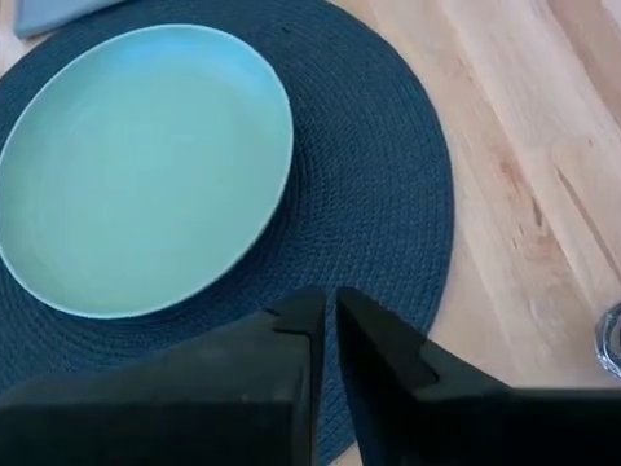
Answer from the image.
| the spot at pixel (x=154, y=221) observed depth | 258 mm |
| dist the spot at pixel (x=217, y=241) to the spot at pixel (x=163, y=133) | 91 mm |
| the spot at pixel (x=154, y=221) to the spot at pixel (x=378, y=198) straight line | 138 mm |
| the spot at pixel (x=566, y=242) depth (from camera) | 227 mm |
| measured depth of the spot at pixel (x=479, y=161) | 249 mm |
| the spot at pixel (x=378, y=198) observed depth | 249 mm |
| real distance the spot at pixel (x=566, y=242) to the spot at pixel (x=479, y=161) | 64 mm |
